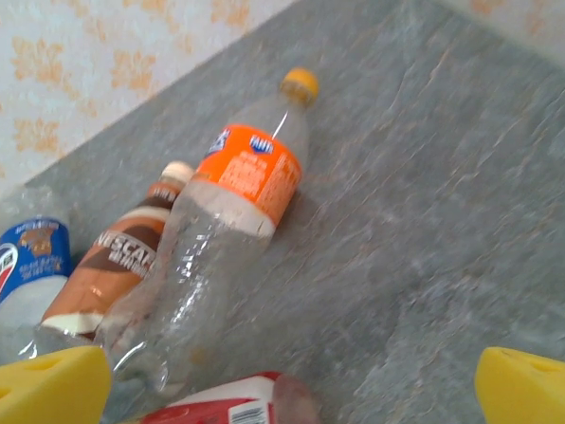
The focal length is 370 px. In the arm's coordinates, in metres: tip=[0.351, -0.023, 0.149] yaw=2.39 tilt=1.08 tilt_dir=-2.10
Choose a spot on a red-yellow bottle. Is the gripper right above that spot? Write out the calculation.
Red-yellow bottle: pixel (221, 422)
Spot straight below the gripper: (389, 416)
Gap right in the picture ≈ -0.062 m
Gap up in the picture ≈ -0.006 m
Picture right, in the arm's axes = (cos(yaw), sin(yaw)) = (cos(2.39), sin(2.39)) = (-0.731, 0.683)
Picture up, in the arm's axes = (-sin(yaw), cos(yaw)) = (-0.683, -0.731)
Move = gap right × picture right + gap up × picture up = -0.062 × (-0.731, 0.683) + (-0.006) × (-0.683, -0.731) = (0.049, -0.038) m
New position = tip + move = (0.351, -0.023) + (0.049, -0.038) = (0.400, -0.061) m
Distance to move = √(0.049² + (-0.038)²) = 0.062 m
Lined up (within 0.02 m)? 0.062 ≥ 0.02, so no
